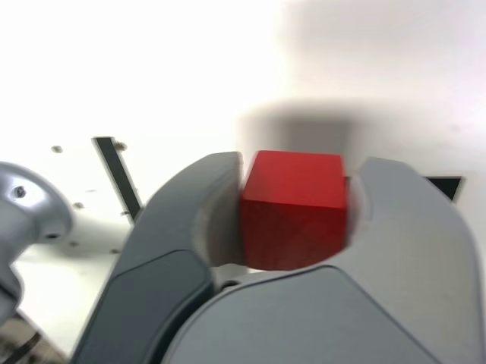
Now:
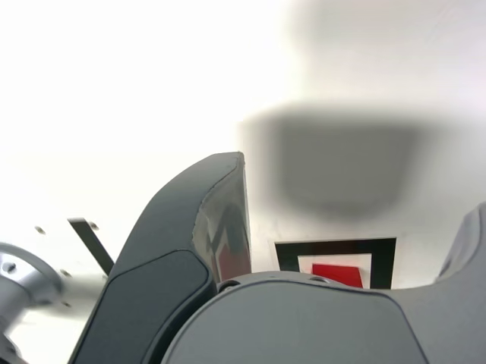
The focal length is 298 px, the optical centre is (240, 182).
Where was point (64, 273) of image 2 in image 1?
[77, 205]
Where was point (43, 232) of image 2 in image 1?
[60, 151]
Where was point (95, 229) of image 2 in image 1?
[121, 149]
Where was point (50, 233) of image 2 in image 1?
[68, 153]
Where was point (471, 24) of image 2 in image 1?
out of view
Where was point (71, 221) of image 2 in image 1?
[96, 137]
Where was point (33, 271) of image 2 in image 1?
[43, 199]
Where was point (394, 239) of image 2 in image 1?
[458, 177]
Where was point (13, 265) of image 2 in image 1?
[22, 191]
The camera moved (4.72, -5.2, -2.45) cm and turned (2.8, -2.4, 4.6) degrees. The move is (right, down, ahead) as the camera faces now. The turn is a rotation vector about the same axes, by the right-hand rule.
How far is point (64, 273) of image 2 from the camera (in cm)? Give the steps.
Same point in image 1: (77, 205)
Lens distortion: small
With the camera's turn undone = (77, 205) rotated by (-2.8, 2.4, -4.6) degrees = (95, 231)
Parallax in y = 231 - 273 = -42 px
Pixels from centre = 231 - 182 = 49 px
Depth = (focal length * move down - pixels from centre * move ahead) / parallax = (298 * (-5.2) - 49 * (-2.45)) / (-42) = (-1549.6 - (-120.05)) / (-42) = -1429.55 / (-42) = 34.0 cm
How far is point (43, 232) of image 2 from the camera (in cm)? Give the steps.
Same point in image 1: (60, 151)
Lens distortion: small
With the camera's turn undone = (60, 151) rotated by (-2.8, 2.4, -4.6) degrees = (76, 180)
Parallax in y = 180 - 232 = -52 px
Pixels from centre = 180 - 182 = -2 px
Depth = (focal length * move down - pixels from centre * move ahead) / parallax = (298 * (-5.2) - (-2) * (-2.45)) / (-52) = (-1549.6 - 4.9) / (-52) = -1554.5 / (-52) = 29.9 cm
